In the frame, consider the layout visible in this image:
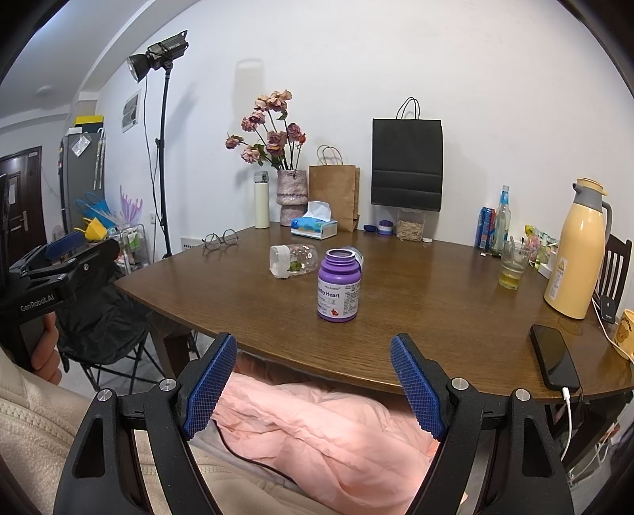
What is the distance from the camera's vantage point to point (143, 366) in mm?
1027

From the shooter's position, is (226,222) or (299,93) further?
(226,222)

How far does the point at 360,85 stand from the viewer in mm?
806

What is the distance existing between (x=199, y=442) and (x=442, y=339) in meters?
0.415

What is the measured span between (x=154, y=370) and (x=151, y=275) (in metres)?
0.857

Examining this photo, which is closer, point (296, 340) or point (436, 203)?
point (296, 340)

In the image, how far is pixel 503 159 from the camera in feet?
2.251

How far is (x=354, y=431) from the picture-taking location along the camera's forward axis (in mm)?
221

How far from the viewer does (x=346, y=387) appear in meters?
0.303

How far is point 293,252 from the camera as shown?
504 mm

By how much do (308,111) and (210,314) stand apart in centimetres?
97.4

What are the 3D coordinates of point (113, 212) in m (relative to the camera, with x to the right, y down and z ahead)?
(-2.122, -0.594, 1.876)

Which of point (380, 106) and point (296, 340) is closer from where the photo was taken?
point (296, 340)

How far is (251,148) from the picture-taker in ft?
2.899

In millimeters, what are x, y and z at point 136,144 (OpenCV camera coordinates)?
(-1509, -1056, 1455)

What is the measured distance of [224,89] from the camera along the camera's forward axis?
1035 mm

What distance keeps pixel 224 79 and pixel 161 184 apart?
2.340ft

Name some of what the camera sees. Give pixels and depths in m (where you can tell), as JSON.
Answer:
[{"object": "yellow thermos", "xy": [575, 254]}, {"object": "drinking glass", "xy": [513, 266]}, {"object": "purple bottle", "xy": [339, 291], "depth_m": 0.349}, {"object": "phone", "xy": [553, 357]}]
